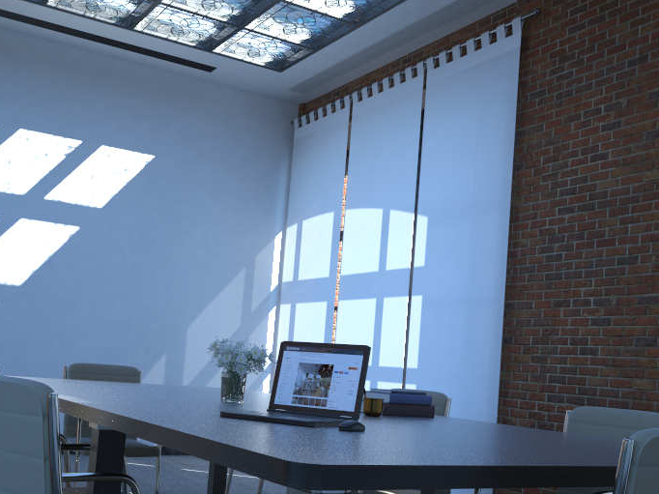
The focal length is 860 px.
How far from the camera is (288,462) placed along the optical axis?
1.66 meters

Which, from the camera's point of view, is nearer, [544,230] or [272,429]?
[272,429]

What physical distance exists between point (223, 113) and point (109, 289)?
229 cm

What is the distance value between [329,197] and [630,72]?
3871 mm

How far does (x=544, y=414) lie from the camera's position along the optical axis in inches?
230

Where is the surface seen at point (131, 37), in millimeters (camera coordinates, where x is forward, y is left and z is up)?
(8418, 1861, 1974)

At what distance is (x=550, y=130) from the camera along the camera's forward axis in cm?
624

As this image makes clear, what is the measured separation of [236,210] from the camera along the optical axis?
9500 mm

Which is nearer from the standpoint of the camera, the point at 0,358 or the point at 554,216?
the point at 554,216

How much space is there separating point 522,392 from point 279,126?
4.89 metres

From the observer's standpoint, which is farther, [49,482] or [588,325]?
[588,325]

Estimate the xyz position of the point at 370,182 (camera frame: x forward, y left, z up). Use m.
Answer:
(8.22, -0.40, 0.61)

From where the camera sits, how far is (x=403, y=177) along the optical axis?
7.73 m

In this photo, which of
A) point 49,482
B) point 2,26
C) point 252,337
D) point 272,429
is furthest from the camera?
point 252,337

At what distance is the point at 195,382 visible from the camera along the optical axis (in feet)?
29.8

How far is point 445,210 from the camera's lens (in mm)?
7092

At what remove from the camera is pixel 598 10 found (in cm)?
599

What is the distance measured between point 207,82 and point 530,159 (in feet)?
14.2

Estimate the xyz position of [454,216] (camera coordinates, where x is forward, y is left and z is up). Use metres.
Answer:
(6.98, -1.02, 0.25)

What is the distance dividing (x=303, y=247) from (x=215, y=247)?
953 mm

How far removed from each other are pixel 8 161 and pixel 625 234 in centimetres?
580

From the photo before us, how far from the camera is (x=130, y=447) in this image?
5.63 meters

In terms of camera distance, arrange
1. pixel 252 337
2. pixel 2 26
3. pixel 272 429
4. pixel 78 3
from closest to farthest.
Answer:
1. pixel 272 429
2. pixel 78 3
3. pixel 2 26
4. pixel 252 337
